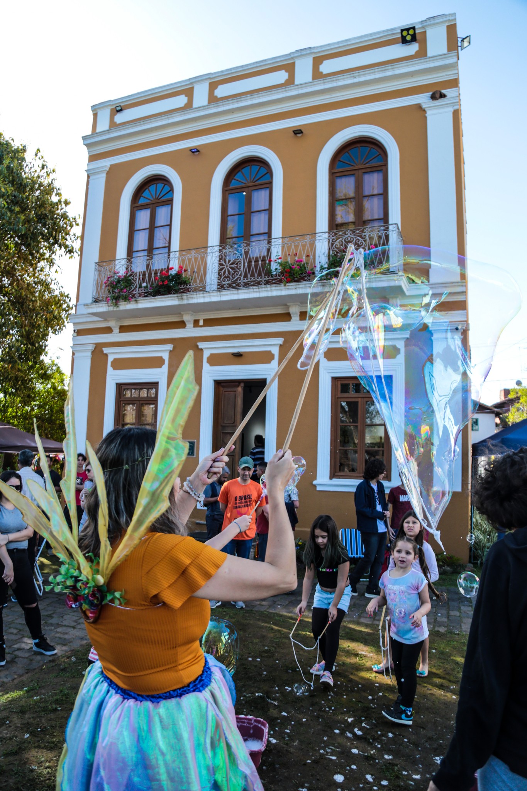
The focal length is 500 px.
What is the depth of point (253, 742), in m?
2.971
